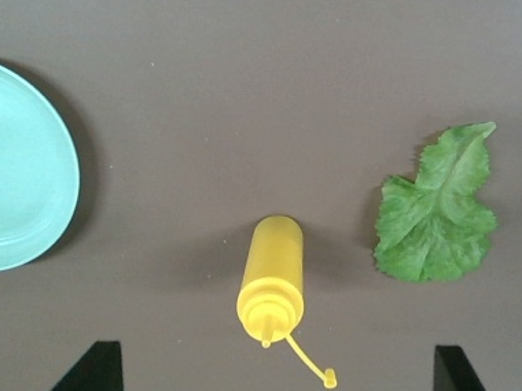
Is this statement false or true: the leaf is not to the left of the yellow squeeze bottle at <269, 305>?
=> True.
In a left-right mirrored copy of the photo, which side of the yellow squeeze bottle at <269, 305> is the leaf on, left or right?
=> Left.
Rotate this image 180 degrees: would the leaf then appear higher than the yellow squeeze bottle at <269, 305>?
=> No.
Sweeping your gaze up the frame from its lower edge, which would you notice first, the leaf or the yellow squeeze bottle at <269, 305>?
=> The yellow squeeze bottle.
